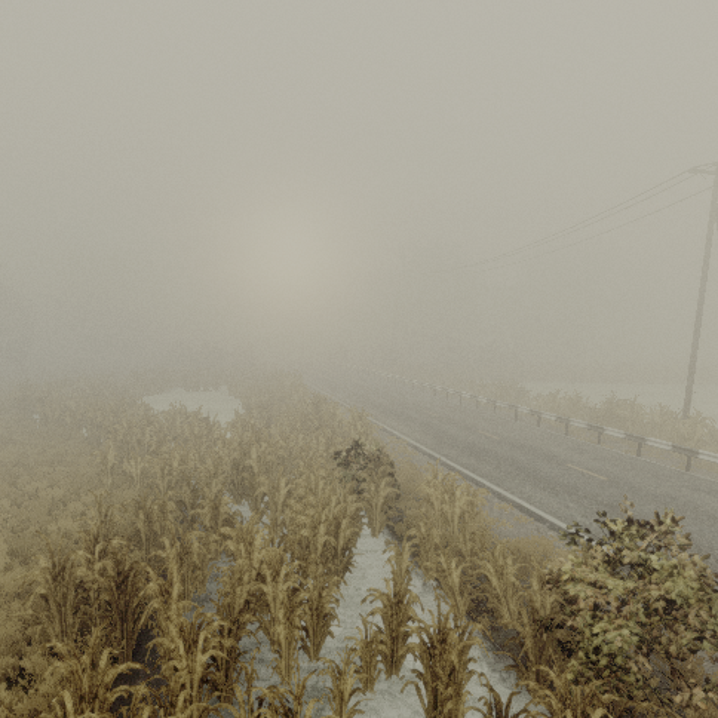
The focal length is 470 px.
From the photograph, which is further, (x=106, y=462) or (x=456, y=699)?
(x=106, y=462)

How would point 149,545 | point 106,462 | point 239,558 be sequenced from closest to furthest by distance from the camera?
1. point 239,558
2. point 149,545
3. point 106,462

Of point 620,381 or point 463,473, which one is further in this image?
point 620,381

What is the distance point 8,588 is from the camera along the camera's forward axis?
7.88 metres

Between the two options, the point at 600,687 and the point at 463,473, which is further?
the point at 463,473

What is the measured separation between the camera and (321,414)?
66.8 feet

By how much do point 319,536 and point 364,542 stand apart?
304 cm

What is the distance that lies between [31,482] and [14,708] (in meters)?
9.45

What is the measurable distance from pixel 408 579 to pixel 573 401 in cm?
1814

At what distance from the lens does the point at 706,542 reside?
1076cm

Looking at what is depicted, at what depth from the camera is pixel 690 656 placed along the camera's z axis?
20.8 ft

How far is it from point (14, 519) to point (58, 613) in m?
6.11

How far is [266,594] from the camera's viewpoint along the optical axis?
23.7 ft

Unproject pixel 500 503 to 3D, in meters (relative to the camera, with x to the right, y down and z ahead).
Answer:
(4.06, 4.23, 13.62)

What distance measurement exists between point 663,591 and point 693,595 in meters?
0.37

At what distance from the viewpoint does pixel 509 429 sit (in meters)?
23.0

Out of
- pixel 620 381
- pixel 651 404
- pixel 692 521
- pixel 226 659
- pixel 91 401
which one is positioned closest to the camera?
pixel 226 659

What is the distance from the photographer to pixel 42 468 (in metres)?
15.2

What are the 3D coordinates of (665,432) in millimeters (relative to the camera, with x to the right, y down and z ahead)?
(12664, 3170, 20325)
